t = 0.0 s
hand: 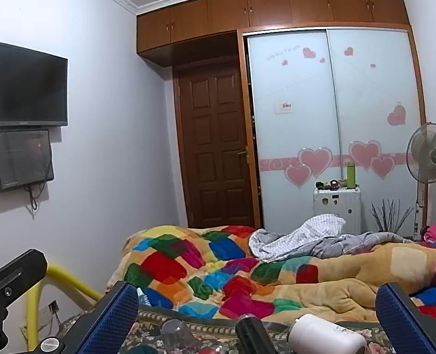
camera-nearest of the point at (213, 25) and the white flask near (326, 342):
white flask near (326, 342)
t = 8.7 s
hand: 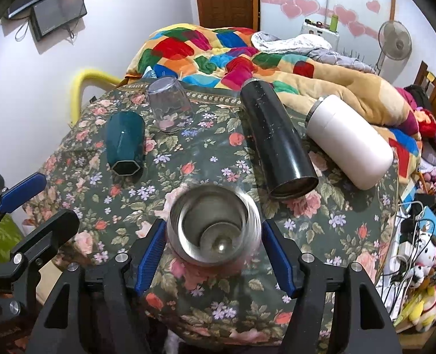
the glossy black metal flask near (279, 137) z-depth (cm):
20
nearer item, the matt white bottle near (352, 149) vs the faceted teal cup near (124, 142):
matt white bottle
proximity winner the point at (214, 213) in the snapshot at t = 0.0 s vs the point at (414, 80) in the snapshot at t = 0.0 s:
point at (414, 80) in the snapshot at t = 0.0 s
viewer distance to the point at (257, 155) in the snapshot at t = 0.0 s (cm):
235
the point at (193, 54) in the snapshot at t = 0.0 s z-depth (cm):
277
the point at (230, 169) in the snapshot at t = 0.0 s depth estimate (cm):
302
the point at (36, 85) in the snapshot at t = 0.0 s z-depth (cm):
127
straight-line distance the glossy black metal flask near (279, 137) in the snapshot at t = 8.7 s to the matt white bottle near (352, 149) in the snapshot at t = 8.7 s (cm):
10
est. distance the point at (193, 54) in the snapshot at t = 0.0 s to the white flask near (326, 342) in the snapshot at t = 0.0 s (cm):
288
